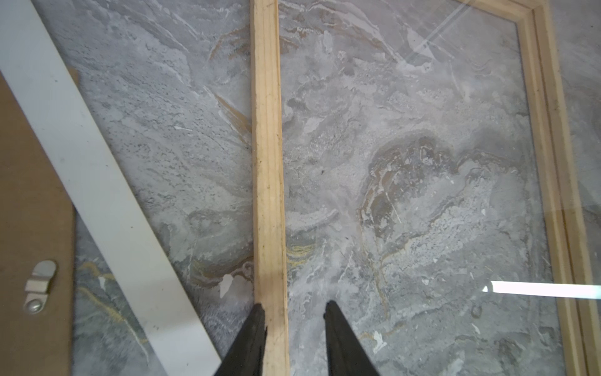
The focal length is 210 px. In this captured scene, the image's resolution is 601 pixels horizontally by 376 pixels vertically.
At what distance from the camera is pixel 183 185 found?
12.7 centimetres

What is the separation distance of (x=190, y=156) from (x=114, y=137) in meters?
0.040

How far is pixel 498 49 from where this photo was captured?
237mm

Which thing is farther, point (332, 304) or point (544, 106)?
point (544, 106)

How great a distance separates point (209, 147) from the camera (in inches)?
5.26

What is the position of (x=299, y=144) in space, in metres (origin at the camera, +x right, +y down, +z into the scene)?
(0.003, -0.033, 0.152)

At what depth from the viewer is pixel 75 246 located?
0.109 m

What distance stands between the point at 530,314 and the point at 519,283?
31 millimetres

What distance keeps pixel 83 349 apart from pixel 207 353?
6.0 cm

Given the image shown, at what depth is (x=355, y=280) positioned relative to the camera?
0.154m

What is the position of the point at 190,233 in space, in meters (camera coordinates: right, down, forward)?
(-0.062, 0.022, 0.125)

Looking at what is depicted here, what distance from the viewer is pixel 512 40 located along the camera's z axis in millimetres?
248

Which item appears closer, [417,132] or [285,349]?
[285,349]

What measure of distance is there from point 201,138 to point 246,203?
47 mm

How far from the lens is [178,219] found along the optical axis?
124 mm

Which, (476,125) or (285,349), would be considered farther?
(476,125)

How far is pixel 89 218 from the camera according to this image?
111 mm

